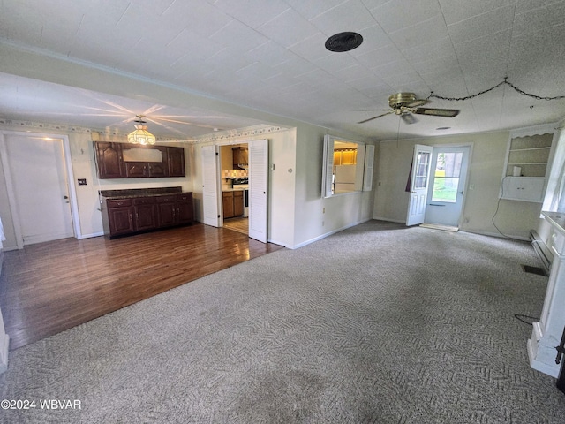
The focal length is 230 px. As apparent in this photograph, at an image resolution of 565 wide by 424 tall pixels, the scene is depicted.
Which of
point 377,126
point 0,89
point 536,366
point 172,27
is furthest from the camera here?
point 377,126

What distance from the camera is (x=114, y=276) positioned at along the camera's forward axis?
3105 millimetres

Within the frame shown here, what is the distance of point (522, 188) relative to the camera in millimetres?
4543

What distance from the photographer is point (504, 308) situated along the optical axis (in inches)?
97.5

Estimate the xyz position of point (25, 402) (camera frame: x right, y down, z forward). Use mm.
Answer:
(-1631, 1206, 1442)

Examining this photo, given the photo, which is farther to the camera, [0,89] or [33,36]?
[0,89]

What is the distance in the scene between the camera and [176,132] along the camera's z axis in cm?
532

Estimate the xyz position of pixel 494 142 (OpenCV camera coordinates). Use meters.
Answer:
(4.61, -1.50, 4.94)

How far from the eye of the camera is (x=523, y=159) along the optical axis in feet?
15.3

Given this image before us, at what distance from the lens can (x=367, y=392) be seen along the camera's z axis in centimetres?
153

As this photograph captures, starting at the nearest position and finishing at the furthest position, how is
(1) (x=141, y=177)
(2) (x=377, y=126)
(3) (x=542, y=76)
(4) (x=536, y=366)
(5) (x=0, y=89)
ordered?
1. (4) (x=536, y=366)
2. (3) (x=542, y=76)
3. (5) (x=0, y=89)
4. (2) (x=377, y=126)
5. (1) (x=141, y=177)

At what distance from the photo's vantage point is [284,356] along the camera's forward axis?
1.83 metres

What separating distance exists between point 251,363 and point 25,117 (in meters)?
5.37

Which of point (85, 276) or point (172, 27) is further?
point (85, 276)

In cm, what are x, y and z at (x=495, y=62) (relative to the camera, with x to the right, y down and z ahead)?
(168, -118, 179)

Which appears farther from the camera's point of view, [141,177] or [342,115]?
[141,177]

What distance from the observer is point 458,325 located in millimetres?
2219

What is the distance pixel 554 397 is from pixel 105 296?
158 inches

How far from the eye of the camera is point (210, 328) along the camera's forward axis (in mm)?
2139

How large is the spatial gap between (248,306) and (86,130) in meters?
5.01

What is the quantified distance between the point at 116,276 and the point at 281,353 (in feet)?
8.51

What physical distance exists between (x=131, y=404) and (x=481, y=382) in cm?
237

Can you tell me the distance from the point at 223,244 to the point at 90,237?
298cm
